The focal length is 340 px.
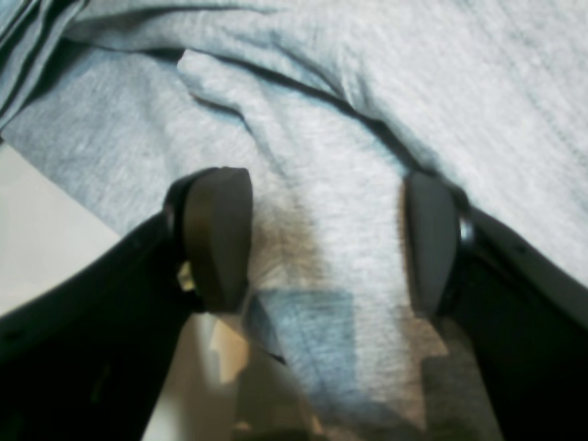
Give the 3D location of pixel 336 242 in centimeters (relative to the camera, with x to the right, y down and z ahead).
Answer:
(1.5, 0.7, 11.4)

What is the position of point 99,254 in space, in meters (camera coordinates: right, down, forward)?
(-0.079, 0.014, 0.145)

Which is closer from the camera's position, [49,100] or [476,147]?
[476,147]

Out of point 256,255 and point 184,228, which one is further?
point 256,255

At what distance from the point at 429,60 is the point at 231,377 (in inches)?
5.08

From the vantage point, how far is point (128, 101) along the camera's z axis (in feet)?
0.485

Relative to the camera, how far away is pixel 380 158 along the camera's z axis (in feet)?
0.387

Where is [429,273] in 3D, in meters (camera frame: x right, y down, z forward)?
(0.037, 0.014, 0.088)

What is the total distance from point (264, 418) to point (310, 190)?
82mm

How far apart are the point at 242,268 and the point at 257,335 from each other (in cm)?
3.0

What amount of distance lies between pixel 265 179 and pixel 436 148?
60 millimetres

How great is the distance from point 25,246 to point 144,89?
0.283 ft

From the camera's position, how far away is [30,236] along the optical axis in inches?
6.15

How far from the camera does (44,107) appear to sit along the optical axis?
158mm

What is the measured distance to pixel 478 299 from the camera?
74 mm

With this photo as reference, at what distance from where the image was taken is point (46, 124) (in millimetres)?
157

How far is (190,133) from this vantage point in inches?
5.27

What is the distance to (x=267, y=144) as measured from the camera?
0.401 ft

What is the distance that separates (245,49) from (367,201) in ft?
0.223

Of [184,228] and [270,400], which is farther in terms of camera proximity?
[270,400]

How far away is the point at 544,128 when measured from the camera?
0.104m
